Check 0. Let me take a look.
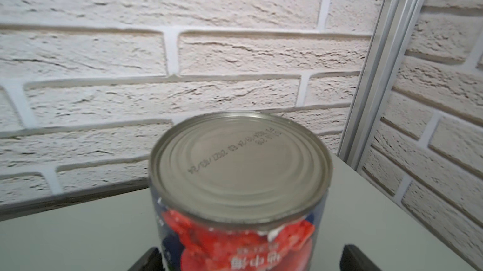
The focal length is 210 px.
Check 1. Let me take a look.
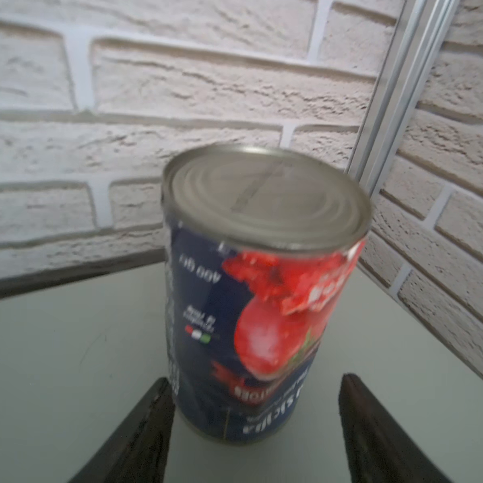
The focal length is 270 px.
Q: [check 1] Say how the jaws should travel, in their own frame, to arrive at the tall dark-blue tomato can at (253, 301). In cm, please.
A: 0.0 centimeters to the right, 3.8 centimeters up and 0.2 centimeters back to reach the tall dark-blue tomato can at (253, 301).
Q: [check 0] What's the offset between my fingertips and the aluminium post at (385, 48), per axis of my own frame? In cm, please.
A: Estimate: 18.4 centimeters to the right, 5.6 centimeters up and 24.2 centimeters forward.
